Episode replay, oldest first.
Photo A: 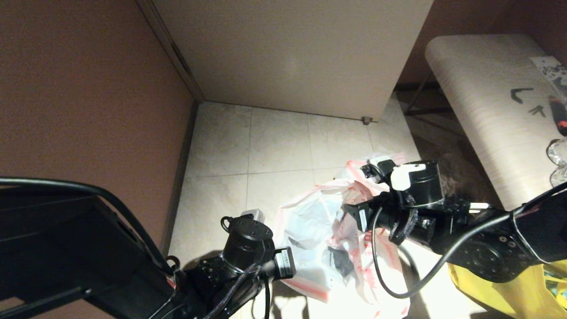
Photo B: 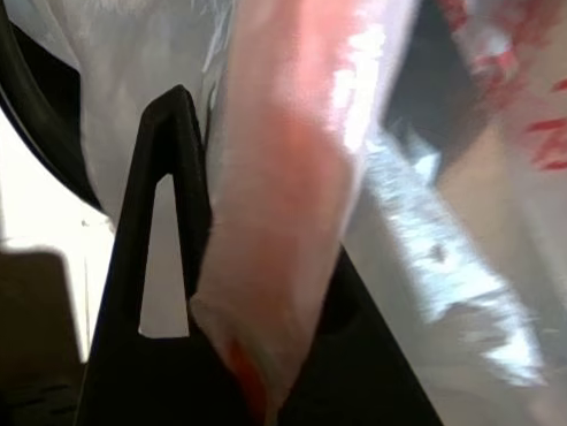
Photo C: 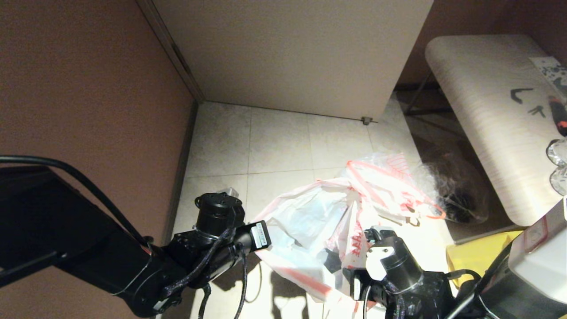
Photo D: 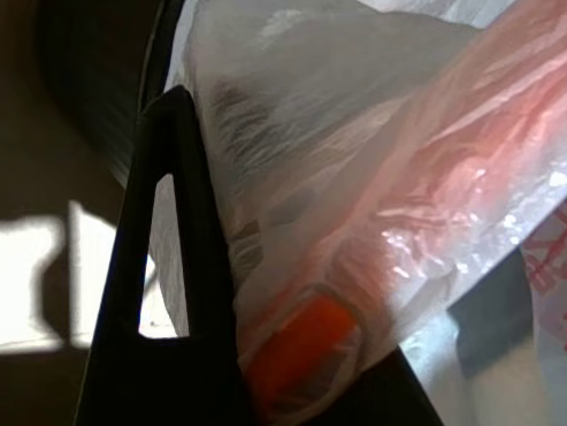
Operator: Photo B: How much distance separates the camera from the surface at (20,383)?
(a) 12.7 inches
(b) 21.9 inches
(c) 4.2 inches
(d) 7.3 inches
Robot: b
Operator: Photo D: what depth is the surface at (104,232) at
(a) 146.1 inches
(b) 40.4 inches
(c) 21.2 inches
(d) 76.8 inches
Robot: c
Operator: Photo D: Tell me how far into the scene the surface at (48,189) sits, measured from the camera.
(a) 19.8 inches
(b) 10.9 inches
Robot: a
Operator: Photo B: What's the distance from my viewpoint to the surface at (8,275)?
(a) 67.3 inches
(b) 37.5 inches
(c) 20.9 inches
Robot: c
